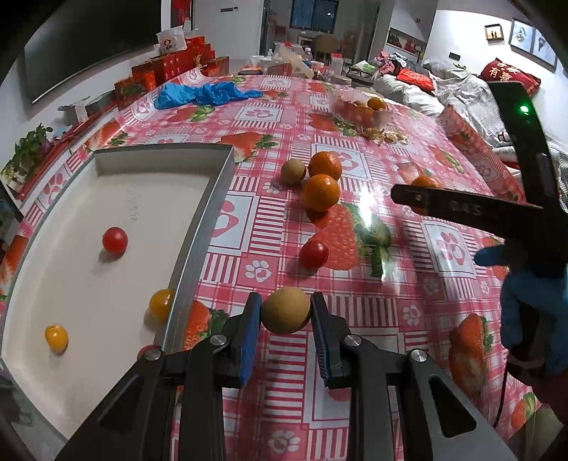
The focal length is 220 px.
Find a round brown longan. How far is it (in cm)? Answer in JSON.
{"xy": [285, 310], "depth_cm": 10.4}
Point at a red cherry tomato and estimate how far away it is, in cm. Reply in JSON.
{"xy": [313, 254], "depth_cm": 15.7}
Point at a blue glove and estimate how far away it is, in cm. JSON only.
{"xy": [202, 94], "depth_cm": 35.6}
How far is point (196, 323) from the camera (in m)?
0.135
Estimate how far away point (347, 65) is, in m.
1.816
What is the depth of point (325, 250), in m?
0.159
